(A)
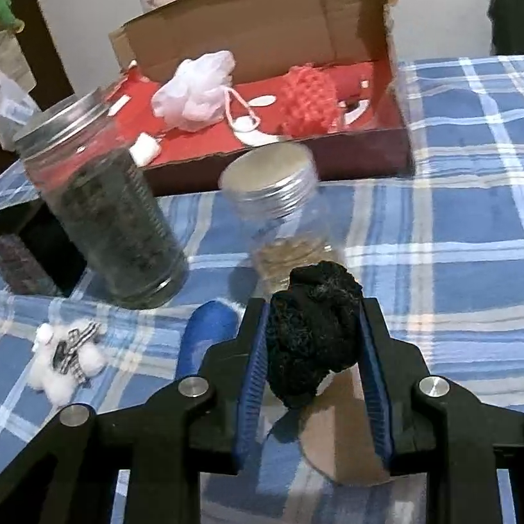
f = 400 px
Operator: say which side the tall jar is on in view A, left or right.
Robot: left
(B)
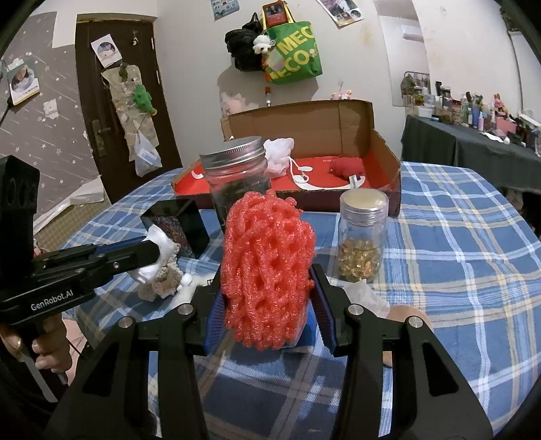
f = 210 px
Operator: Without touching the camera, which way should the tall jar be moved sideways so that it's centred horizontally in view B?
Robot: left
